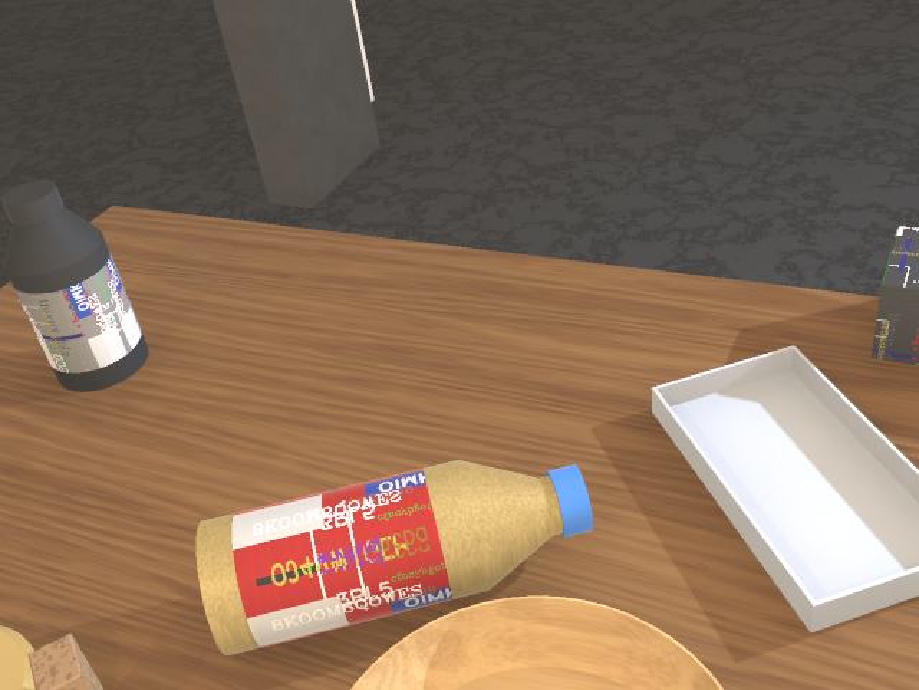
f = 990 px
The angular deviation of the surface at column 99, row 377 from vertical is 0°.
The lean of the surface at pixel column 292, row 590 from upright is 30°.
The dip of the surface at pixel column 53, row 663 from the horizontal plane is 0°.
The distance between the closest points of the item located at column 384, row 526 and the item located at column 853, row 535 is 64 millimetres.
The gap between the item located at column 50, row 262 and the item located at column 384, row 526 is 198 millimetres.
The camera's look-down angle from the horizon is 36°.
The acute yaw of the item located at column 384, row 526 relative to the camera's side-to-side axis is 11°.
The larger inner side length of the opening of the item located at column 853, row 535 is 147 millimetres.
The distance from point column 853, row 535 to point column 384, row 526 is 207 millimetres.
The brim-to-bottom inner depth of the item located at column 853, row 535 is 15 millimetres.
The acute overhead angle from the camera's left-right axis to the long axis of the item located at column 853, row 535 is 74°.
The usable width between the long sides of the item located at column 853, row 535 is 78 millimetres.
